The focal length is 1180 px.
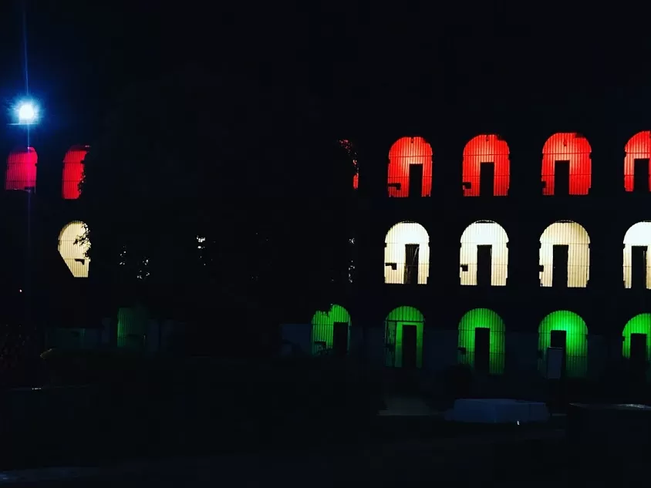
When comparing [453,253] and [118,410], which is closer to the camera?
[118,410]

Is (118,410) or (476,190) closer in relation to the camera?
(118,410)

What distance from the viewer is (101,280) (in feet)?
65.0

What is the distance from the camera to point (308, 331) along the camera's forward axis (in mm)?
47629

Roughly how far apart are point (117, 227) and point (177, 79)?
9.83ft

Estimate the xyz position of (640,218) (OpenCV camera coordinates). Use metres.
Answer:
(11.70, -0.94, 44.32)

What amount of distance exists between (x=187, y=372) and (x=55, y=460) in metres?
2.40

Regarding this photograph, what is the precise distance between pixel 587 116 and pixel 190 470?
36.6 meters

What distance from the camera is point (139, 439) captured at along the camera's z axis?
46.0 feet

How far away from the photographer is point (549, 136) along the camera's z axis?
45747 mm

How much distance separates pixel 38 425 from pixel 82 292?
4.55 meters

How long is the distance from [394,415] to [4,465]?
9.84 metres

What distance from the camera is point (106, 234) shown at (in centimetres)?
2104

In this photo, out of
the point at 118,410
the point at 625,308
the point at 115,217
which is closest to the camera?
the point at 118,410

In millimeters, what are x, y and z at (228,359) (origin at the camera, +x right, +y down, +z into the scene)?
(-1290, 1542, 15722)

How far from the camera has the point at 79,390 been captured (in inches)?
540

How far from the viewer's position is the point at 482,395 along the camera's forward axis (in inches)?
1528

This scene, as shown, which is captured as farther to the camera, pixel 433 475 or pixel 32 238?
pixel 32 238

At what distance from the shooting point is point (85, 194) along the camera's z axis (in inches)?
845

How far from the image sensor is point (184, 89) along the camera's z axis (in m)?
21.2

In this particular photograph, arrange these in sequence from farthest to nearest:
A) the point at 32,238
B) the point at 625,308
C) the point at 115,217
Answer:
the point at 625,308 > the point at 115,217 > the point at 32,238

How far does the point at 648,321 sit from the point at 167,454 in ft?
114

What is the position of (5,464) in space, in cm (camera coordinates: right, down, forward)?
(-333, 230, 1220)
